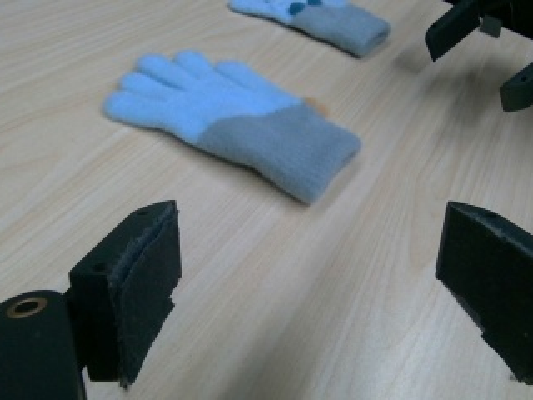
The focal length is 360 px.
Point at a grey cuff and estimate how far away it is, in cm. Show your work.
Pixel: (287, 144)
Endpoints: (233, 116), (338, 171)
Size in the image = √((338 − 233)² + (171 − 116)²) = 119 px
Real size ≈ 6.1 cm
Distance = focal length × real size ÷ size in the image = 360 × 6.1 ÷ 119 = 18.5 cm
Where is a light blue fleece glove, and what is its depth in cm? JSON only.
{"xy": [210, 104], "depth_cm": 19.5}
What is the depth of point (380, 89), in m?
0.26
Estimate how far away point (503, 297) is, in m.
0.08
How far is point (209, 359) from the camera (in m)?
0.13
